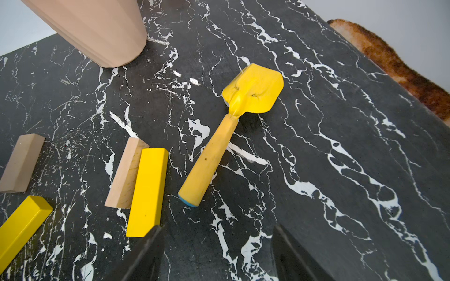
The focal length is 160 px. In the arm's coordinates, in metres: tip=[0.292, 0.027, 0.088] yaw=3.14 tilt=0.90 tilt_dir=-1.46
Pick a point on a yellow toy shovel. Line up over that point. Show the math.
Yellow toy shovel: pixel (252, 92)
Where the gripper would land: (229, 226)
Gap right in the image ≈ 0.033 m
Gap up in the image ≈ 0.136 m
Image right, in the arm's axes = (cos(yaw), sin(yaw)) = (cos(3.14), sin(3.14)) = (-1.000, 0.002)
Image up, in the arm's axes = (-sin(yaw), cos(yaw)) = (-0.002, -1.000)
Move = gap right × image right + gap up × image up = 0.033 × (-1.000, 0.002) + 0.136 × (-0.002, -1.000) = (-0.033, -0.136) m
Goal = tip + move = (0.292, 0.027) + (-0.033, -0.136) = (0.259, -0.109) m
Distance to move = √((-0.033)² + (-0.136)²) = 0.140 m
Lined up before the move (within 0.02 m)? 0.140 ≥ 0.02, so no
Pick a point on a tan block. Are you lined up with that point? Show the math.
Tan block: pixel (119, 199)
Where the gripper would land: (229, 226)
Gap right in the image ≈ -0.115 m
Gap up in the image ≈ 0.023 m
Image right, in the arm's axes = (cos(yaw), sin(yaw)) = (cos(3.14), sin(3.14)) = (-1.000, 0.002)
Image up, in the arm's axes = (-sin(yaw), cos(yaw)) = (-0.002, -1.000)
Move = gap right × image right + gap up × image up = -0.115 × (-1.000, 0.002) + 0.023 × (-0.002, -1.000) = (0.115, -0.023) m
Goal = tip + move = (0.292, 0.027) + (0.115, -0.023) = (0.407, 0.004) m
Distance to move = √(0.115² + (-0.023)²) = 0.117 m
Lined up (within 0.02 m)? 0.117 ≥ 0.02, so no
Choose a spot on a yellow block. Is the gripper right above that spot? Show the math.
Yellow block: pixel (144, 219)
Where the gripper would land: (229, 226)
Gap right in the image ≈ -0.088 m
Gap up in the image ≈ 0.006 m
Image right, in the arm's axes = (cos(yaw), sin(yaw)) = (cos(3.14), sin(3.14)) = (-1.000, 0.002)
Image up, in the arm's axes = (-sin(yaw), cos(yaw)) = (-0.002, -1.000)
Move = gap right × image right + gap up × image up = -0.088 × (-1.000, 0.002) + 0.006 × (-0.002, -1.000) = (0.088, -0.006) m
Goal = tip + move = (0.292, 0.027) + (0.088, -0.006) = (0.380, 0.021) m
Distance to move = √(0.088² + (-0.006)²) = 0.088 m
Lined up (within 0.02 m)? 0.088 ≥ 0.02, so no
